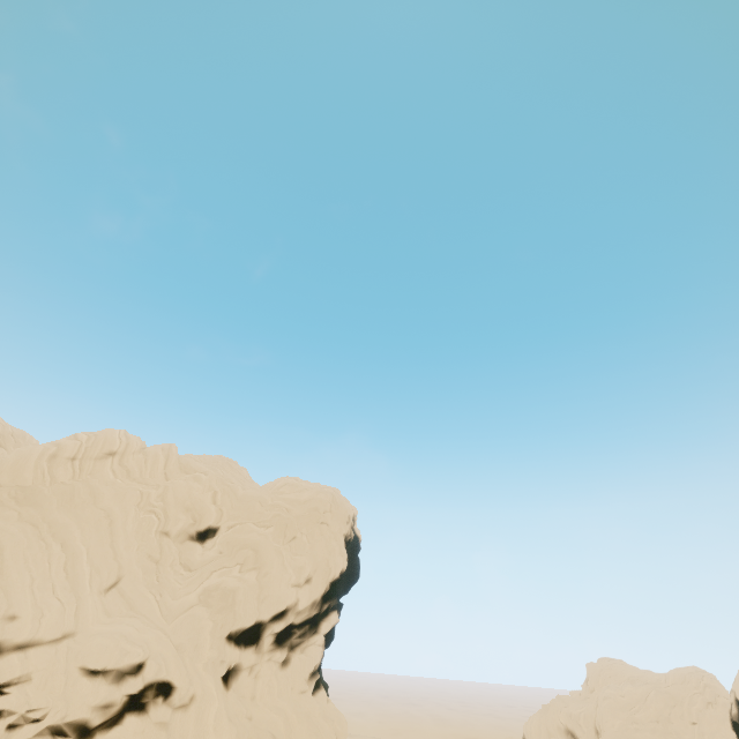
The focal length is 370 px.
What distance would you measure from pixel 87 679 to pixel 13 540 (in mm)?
10244

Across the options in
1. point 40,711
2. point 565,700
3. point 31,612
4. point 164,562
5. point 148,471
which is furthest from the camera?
point 565,700

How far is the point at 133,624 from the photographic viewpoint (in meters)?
25.1

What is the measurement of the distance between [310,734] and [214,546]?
51.4 ft

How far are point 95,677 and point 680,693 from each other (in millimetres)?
95477

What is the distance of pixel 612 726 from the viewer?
66.2 meters

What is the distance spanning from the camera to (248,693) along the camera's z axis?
2611 cm

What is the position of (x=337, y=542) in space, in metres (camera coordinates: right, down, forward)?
(-3.06, 16.64, 35.62)

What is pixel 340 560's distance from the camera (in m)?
33.6

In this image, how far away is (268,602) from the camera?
28953mm

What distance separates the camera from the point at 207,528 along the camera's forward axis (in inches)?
1351

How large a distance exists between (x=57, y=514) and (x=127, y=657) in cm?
1333

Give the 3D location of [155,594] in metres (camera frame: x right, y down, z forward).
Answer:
(-16.47, 17.27, 28.41)

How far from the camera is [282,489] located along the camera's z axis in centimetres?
4238

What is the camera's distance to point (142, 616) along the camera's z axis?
2644 cm

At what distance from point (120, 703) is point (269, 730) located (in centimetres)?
949

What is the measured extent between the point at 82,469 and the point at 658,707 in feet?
328

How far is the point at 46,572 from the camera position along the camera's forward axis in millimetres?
25031

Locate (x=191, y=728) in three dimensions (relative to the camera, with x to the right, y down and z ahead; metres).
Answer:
(-11.02, 22.15, 22.83)

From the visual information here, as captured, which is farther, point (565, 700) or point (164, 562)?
point (565, 700)

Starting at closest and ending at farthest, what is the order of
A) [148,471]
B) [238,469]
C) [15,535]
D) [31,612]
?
[31,612]
[15,535]
[148,471]
[238,469]

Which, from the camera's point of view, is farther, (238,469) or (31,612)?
(238,469)
